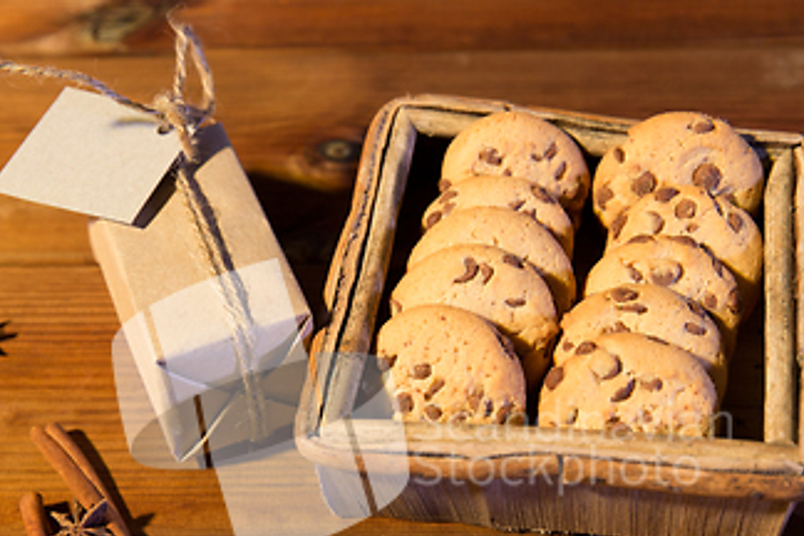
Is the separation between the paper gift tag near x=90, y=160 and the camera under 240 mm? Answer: no
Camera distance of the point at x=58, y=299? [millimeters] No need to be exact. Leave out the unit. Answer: 598
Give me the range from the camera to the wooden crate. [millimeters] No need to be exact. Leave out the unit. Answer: 436
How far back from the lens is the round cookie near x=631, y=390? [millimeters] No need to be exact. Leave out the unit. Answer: 456
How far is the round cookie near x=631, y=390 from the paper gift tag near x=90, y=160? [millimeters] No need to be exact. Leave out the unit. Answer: 238
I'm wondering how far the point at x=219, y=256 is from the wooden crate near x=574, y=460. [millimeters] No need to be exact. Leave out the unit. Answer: 165
